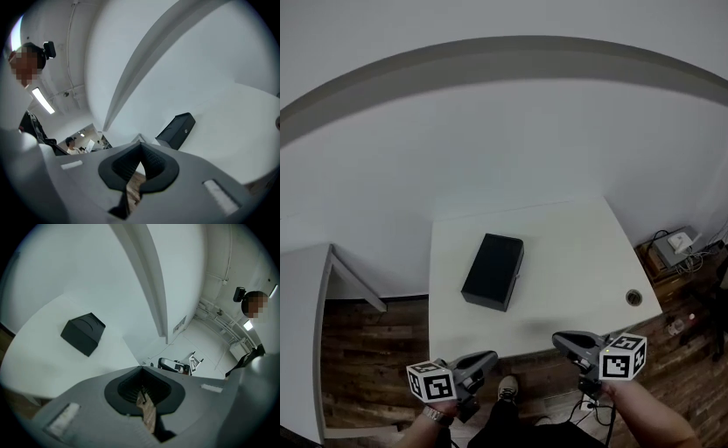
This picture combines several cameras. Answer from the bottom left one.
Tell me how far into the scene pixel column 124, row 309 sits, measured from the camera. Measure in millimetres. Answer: The camera is 643 mm from pixel column 124, row 309.
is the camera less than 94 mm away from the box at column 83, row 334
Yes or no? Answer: no
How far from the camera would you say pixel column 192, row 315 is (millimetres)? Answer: The camera is 1919 mm from pixel column 192, row 315.
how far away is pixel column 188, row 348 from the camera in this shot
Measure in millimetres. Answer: 1888 mm or so.
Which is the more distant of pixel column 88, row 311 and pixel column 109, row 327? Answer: The farther one is pixel column 109, row 327.
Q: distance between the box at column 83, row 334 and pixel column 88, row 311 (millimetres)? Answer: It comes to 392 mm.
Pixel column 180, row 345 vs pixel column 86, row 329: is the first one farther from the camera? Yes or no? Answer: yes
